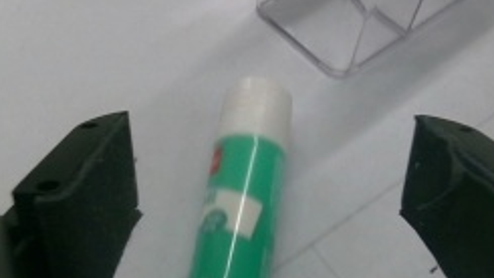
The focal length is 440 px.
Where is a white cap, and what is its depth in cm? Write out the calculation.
Pixel: (259, 101)
Edge pixels: (223, 104), (289, 116)
Apparent size = √((289 - 223)² + (116 - 104)²) = 67 px
True size ≈ 2.3 cm
Distance = focal length × true size / apparent size = 440 × 2.3 / 67 = 15.1 cm
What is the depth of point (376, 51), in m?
0.193
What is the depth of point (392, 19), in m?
0.202
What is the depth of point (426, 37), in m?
0.198
